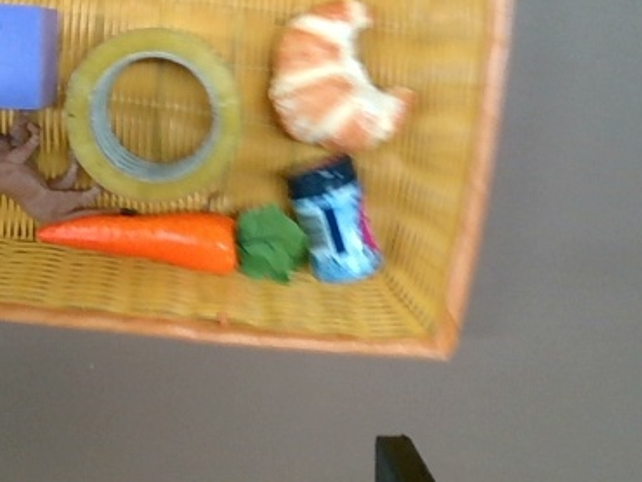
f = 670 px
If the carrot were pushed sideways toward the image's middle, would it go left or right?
Right.

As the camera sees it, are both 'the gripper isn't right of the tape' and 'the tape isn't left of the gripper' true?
No.

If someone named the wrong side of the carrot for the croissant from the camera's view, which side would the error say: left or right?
Left.

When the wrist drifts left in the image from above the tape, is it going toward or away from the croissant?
Away from.

